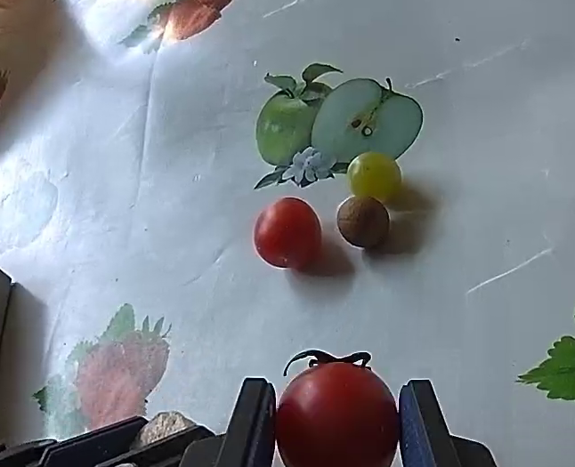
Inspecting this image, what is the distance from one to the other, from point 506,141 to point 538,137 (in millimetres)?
15

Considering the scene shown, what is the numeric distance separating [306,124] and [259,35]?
0.299 ft

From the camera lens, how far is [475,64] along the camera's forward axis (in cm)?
26.0

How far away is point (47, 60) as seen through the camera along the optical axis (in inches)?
17.59

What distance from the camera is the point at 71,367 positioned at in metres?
0.277

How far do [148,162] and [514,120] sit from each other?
216 millimetres

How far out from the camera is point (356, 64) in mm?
293

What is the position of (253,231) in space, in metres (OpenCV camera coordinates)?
(-0.017, -0.001, 0.271)

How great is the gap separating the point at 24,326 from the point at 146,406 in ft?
0.427

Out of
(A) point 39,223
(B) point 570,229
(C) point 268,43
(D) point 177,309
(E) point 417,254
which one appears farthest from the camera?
(A) point 39,223

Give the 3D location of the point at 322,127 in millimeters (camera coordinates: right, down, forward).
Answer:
(18, -55, 281)

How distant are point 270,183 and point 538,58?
15.2 cm

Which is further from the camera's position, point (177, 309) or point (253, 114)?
point (253, 114)

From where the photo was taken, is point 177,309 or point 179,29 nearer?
point 177,309

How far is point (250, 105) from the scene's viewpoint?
31.2 cm

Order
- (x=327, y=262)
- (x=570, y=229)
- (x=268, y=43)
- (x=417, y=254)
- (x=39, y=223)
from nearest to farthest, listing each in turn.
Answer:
(x=570, y=229) < (x=417, y=254) < (x=327, y=262) < (x=268, y=43) < (x=39, y=223)

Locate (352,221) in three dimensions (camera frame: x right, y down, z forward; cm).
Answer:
(2.7, -0.5, 22.5)

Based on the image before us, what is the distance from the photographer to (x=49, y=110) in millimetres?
413

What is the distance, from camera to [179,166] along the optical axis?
1.044ft

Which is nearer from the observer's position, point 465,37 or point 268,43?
point 465,37

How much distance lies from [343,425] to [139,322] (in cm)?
19.2

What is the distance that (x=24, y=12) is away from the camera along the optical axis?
1.619ft

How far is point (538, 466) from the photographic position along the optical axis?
0.147 metres
